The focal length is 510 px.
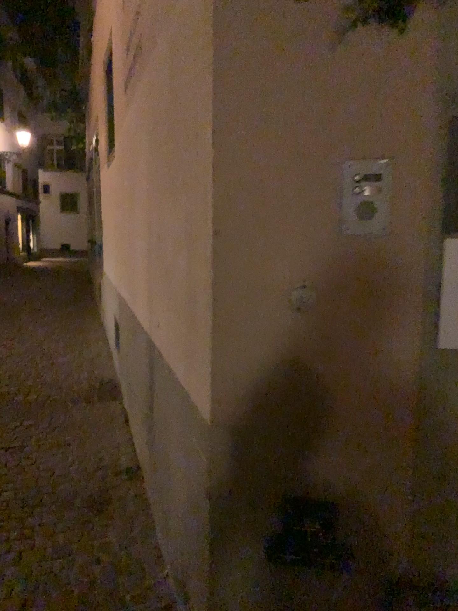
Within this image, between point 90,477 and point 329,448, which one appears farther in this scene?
point 90,477

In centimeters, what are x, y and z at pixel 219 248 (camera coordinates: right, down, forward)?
(-2, -13, 136)

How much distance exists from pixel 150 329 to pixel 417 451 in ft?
5.12

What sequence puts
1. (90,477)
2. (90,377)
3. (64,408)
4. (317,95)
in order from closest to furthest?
(317,95) < (90,477) < (64,408) < (90,377)

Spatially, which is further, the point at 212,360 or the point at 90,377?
the point at 90,377

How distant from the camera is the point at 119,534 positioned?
243 centimetres

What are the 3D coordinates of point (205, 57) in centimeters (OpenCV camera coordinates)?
(-6, -64, 136)

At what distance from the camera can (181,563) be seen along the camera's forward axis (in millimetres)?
1919

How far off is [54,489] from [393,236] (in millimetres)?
2425

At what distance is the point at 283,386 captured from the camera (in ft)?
4.49

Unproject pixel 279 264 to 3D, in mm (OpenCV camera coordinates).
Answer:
(133, -88, 1332)

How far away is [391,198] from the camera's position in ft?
4.14

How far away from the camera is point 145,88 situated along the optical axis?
2486 millimetres

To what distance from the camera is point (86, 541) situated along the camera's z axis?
7.79ft

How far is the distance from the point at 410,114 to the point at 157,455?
1763mm

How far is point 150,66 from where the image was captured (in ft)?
7.62

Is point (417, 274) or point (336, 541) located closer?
point (417, 274)

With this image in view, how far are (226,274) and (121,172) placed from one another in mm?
2583

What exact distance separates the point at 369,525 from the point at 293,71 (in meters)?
1.20

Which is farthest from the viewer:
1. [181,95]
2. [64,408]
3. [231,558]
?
[64,408]

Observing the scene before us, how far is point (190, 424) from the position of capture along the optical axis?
5.33 feet

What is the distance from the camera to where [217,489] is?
4.72 feet

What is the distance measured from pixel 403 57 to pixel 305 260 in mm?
532
